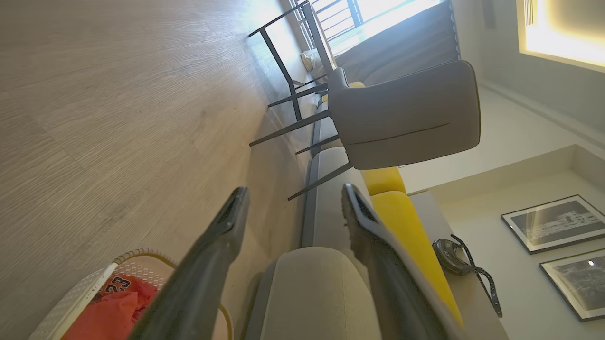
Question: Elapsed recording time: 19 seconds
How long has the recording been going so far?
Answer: The recording has been going for 19 seconds.

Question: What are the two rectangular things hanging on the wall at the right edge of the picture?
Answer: They are framed black-and-white pictures.

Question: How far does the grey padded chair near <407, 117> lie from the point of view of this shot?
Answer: 0.921 metres

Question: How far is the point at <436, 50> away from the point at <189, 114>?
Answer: 3.530 metres

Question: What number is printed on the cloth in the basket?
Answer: The number 23

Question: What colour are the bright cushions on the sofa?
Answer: The bright cushions are yellow.

